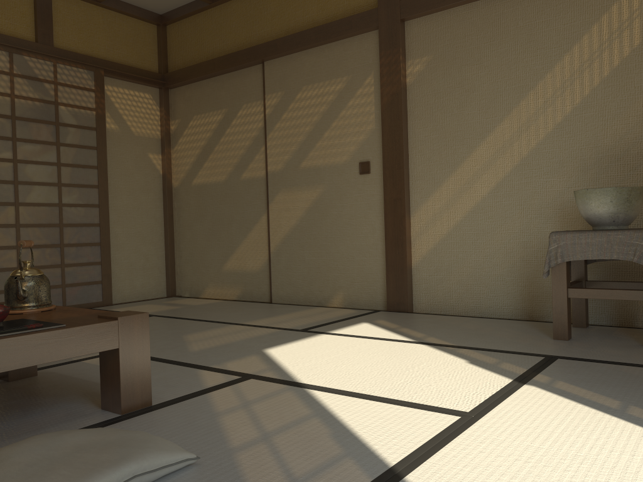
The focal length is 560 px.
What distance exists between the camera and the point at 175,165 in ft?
19.6

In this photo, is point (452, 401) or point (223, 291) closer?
point (452, 401)

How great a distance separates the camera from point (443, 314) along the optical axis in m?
4.14

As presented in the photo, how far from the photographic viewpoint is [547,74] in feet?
12.0

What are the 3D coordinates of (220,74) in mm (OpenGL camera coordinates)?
(-1004, 1644, -5513)

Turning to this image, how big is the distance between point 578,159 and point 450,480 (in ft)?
9.08

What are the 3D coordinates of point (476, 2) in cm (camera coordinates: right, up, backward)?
(109, 168, -392)

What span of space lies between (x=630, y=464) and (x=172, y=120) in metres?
5.47

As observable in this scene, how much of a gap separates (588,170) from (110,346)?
9.85ft

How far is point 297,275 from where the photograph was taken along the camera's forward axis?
4.98m

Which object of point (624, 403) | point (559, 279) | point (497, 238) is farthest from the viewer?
point (497, 238)

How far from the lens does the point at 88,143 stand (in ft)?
17.0

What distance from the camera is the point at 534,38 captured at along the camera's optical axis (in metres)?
3.69

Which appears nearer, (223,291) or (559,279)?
(559,279)

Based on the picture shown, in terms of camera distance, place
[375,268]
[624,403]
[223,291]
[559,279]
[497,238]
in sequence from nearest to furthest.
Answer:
[624,403] → [559,279] → [497,238] → [375,268] → [223,291]

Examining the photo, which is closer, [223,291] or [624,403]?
[624,403]

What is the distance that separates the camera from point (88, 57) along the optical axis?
5.23m

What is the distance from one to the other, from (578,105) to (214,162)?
3.41 metres

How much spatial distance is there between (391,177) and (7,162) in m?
3.16

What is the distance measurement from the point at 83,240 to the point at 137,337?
3458 millimetres

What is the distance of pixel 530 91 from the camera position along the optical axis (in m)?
3.72

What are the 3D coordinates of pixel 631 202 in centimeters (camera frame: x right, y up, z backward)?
(163, 20, -293)

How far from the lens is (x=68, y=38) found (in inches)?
203
